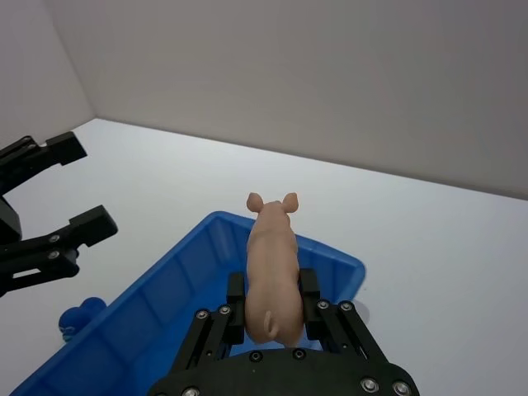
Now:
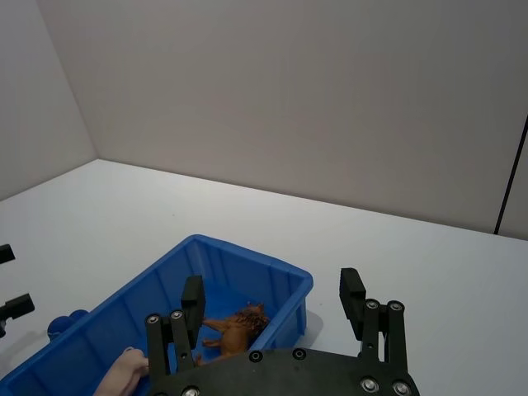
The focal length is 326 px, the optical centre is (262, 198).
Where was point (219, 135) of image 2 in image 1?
[233, 91]
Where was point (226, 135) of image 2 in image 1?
[241, 91]
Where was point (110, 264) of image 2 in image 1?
[120, 240]
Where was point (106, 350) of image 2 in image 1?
[126, 347]
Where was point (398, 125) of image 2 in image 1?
[453, 79]
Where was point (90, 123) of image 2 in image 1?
[83, 78]
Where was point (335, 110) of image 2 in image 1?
[375, 61]
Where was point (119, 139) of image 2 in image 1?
[117, 96]
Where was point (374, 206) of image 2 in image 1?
[412, 173]
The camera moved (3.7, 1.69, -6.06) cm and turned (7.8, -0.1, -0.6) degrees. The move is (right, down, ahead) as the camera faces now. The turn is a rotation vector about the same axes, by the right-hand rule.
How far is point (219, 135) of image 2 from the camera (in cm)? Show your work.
In image 1: (233, 91)
Lens distortion: small
Without the rotation = (233, 91) rotated by (-7.8, 0.1, 0.6) degrees = (235, 138)
Parallax in x = 235 - 219 = 16 px
Pixels from centre = 235 - 262 = -27 px
Depth = (focal length * move right - pixels from centre * move ahead) / parallax = (326 * 3.7 - (-27) * (-6.06)) / 16 = (1206.2 - 163.62) / 16 = 1042.58 / 16 = 65.2 cm
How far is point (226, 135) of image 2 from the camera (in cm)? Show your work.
In image 1: (241, 91)
Lens distortion: small
Without the rotation = (241, 91) rotated by (-7.8, 0.1, 0.6) degrees = (243, 138)
Parallax in x = 243 - 226 = 17 px
Pixels from centre = 243 - 262 = -19 px
Depth = (focal length * move right - pixels from centre * move ahead) / parallax = (326 * 3.7 - (-19) * (-6.06)) / 17 = (1206.2 - 115.14) / 17 = 1091.06 / 17 = 64.2 cm
